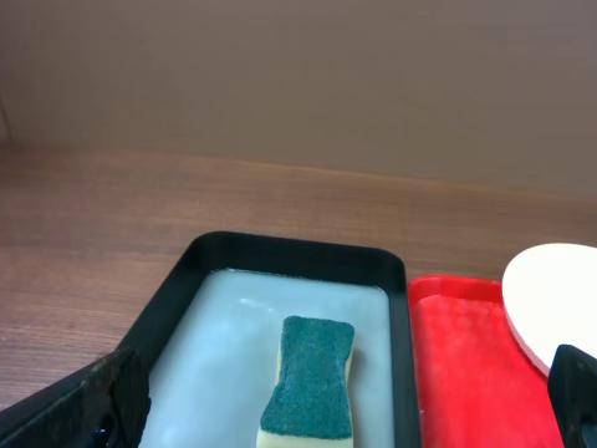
[request] Quick one: fingertip distance to the white plate at (x=590, y=300)? Answer in centimeters. Answer in JSON.
[reply] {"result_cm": 36.4}
[request] What left/right and up/down correction puts the sponge dead ahead of the jaws? Answer in centimeters. Answer in JSON. Use signs: + is right and down.
[reply] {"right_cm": -2.5, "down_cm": 13.0}
[request] The red tray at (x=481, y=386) — left of the gripper or not? Answer in JSON.
[reply] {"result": false}
[request] As viewed from the wrist camera, by how much is the red tray above or below the gripper's line? Answer in centimeters. Answer in JSON. Positive means down.
[reply] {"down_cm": 16.6}
[request] How far must I push the gripper forward so the fingertips line up with the sponge? Answer in centimeters. Answer in JSON.
[reply] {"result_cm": 8.7}
[request] How far must I push the gripper forward so the fingertips line up with the red tray? Answer in centimeters. Answer in JSON.
[reply] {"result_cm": 14.5}
